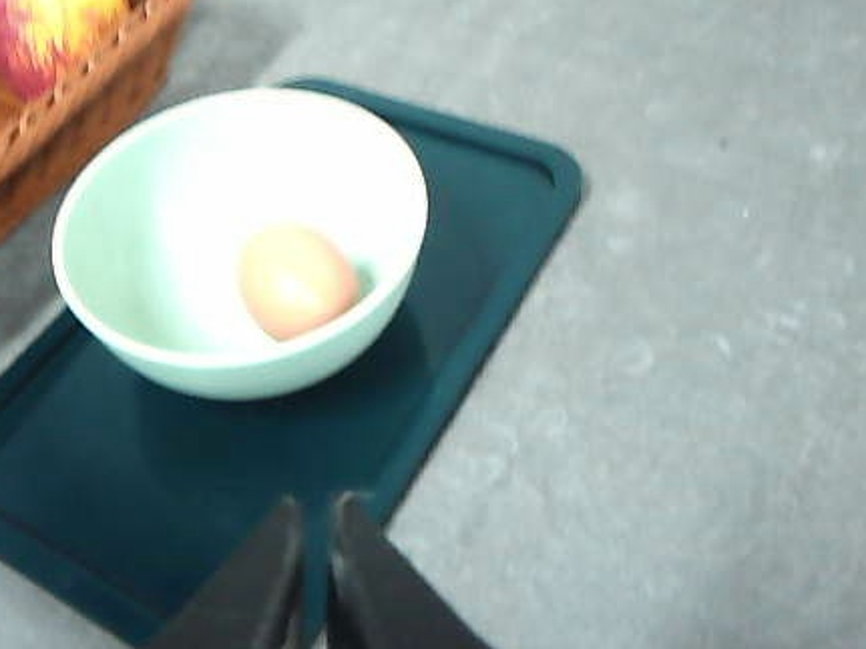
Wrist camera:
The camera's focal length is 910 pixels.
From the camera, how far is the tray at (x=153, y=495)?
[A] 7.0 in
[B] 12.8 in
B
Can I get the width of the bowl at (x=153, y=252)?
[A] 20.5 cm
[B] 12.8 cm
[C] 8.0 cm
B
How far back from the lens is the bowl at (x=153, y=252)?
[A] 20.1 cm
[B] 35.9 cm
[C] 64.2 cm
B
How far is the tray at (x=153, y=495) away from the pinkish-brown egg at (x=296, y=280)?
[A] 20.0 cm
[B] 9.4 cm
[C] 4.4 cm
B
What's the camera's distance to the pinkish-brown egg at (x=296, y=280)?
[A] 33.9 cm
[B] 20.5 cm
A
